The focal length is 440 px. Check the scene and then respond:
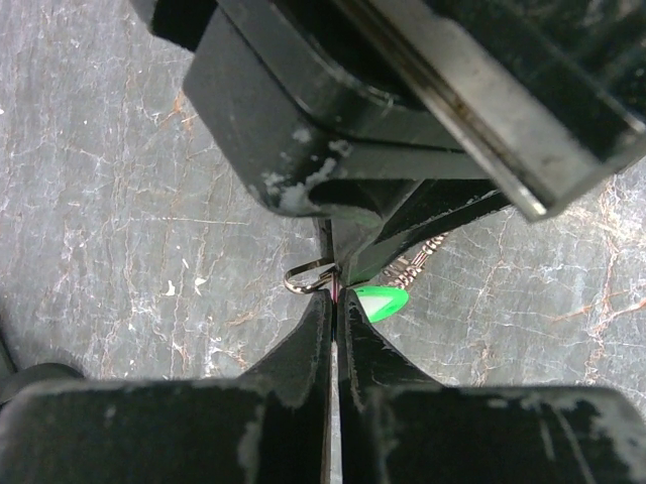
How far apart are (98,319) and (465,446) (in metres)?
0.363

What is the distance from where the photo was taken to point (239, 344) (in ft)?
0.977

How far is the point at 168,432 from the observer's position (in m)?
0.032

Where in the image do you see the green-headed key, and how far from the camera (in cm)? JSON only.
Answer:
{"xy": [381, 300], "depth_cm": 17.4}

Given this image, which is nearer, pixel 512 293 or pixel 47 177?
pixel 512 293

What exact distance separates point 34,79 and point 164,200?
17.1cm

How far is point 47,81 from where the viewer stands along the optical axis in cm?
36.8

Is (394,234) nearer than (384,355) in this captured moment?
No

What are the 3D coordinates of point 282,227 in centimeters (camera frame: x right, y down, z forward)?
(-2.6, -1.0, 28.9)

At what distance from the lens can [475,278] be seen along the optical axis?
0.805ft

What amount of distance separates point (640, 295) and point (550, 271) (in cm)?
4.4

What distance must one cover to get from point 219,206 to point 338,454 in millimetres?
250

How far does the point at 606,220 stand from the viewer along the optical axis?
0.223 metres

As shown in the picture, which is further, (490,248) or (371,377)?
(490,248)

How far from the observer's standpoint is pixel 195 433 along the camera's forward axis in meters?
0.032

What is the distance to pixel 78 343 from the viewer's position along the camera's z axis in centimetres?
34.8

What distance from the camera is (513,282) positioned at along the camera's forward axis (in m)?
0.238

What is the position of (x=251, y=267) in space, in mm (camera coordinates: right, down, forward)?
(-47, 17, 296)
